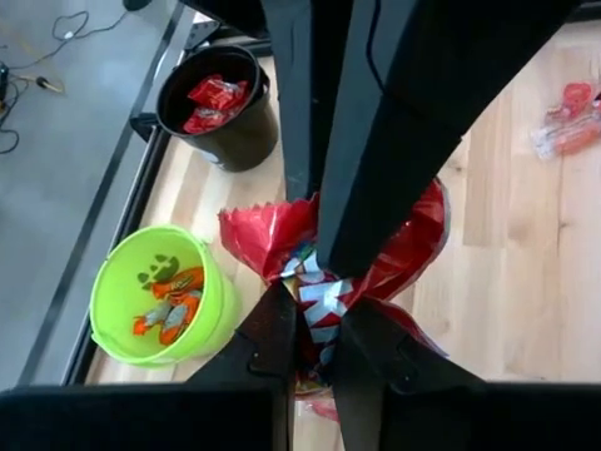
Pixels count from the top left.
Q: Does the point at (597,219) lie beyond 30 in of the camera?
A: No
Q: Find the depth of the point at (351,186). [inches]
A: 3.0
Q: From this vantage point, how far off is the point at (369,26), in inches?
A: 2.7
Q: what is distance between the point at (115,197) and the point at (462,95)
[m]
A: 1.969
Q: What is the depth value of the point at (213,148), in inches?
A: 20.2
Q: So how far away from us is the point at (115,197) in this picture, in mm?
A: 1830
